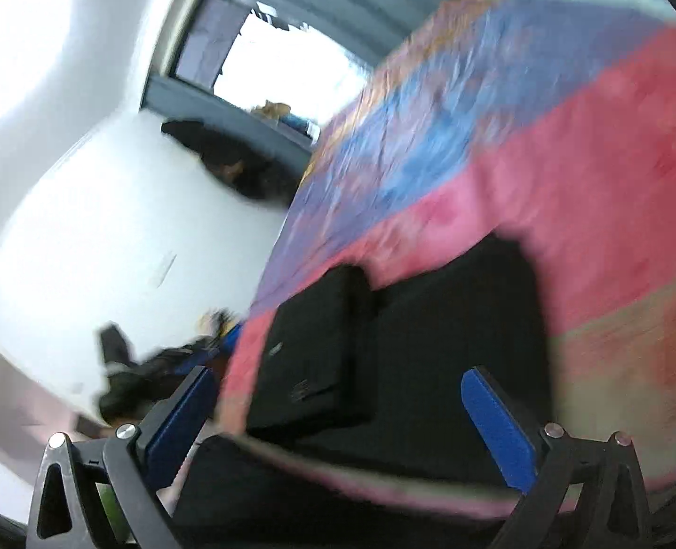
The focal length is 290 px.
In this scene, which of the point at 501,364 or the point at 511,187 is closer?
the point at 501,364

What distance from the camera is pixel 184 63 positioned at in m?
2.457

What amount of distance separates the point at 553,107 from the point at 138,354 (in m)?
2.242

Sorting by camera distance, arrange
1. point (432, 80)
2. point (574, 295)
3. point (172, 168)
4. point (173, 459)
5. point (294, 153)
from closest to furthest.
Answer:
point (173, 459), point (574, 295), point (432, 80), point (172, 168), point (294, 153)

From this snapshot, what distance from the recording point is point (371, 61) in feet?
6.140

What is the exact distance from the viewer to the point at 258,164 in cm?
242.3

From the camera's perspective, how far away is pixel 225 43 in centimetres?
246.4

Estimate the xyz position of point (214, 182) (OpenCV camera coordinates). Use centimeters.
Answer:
(-116.7, -88.1, 248.7)

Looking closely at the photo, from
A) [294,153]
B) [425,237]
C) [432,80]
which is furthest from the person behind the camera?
[294,153]

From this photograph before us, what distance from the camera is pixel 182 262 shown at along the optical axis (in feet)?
6.769

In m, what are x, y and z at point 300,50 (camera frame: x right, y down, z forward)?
(-0.417, -2.582, 2.580)

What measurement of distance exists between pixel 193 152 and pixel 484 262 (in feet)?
9.128

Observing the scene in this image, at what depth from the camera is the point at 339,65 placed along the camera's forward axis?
265.7 centimetres

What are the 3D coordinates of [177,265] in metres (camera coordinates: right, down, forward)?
(-1.252, -0.079, 2.025)

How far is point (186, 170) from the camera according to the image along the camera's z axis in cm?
233.5

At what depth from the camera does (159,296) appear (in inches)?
72.81

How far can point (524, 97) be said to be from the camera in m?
0.271

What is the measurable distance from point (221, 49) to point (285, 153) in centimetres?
177.7

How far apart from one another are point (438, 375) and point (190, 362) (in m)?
0.276

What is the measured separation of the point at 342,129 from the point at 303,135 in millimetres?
2231

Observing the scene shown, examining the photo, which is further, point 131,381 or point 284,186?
point 284,186

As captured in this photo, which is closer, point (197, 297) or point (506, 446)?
point (506, 446)

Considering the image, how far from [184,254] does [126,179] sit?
3.045ft
